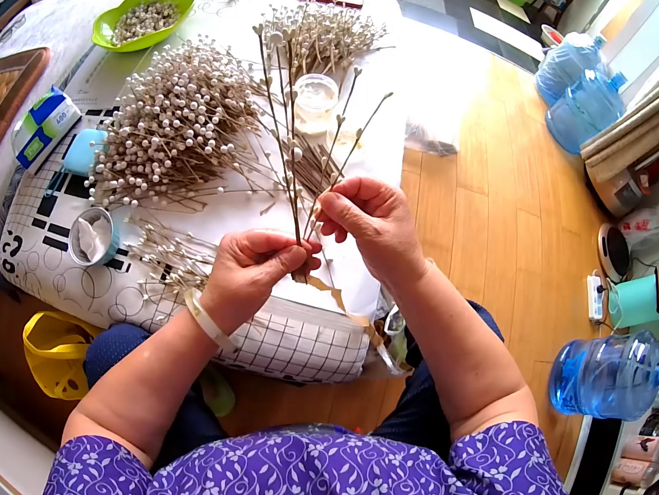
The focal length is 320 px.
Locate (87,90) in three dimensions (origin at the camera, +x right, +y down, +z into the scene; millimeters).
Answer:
(-480, -312, 431)

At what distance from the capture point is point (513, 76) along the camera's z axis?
120.2cm

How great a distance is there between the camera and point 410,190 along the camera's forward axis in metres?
0.92

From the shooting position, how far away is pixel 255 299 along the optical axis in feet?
0.90

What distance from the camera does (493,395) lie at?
0.900 feet

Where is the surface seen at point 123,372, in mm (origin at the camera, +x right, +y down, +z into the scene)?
(-194, 121, 236)

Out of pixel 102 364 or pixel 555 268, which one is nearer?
pixel 102 364

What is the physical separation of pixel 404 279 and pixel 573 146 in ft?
4.78

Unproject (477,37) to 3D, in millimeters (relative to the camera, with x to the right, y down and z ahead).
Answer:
(831, -1143, 1313)

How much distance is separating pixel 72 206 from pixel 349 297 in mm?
448

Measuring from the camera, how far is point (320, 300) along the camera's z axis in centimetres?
39.8

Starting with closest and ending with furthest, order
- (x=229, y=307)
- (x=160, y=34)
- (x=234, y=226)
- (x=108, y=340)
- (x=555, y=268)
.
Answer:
(x=229, y=307), (x=108, y=340), (x=234, y=226), (x=160, y=34), (x=555, y=268)

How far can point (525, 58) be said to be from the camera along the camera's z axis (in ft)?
4.41

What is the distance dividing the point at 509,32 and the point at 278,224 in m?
1.97

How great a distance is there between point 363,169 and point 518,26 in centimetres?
212.6

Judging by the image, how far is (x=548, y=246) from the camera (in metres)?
0.95

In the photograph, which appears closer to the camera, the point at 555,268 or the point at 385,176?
the point at 385,176

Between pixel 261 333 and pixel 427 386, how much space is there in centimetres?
22.3

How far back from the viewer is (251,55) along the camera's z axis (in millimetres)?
484

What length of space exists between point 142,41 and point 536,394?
1.43 metres

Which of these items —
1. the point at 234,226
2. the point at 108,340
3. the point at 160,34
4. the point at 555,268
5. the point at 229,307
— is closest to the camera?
the point at 229,307

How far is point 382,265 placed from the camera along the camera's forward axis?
11.17 inches
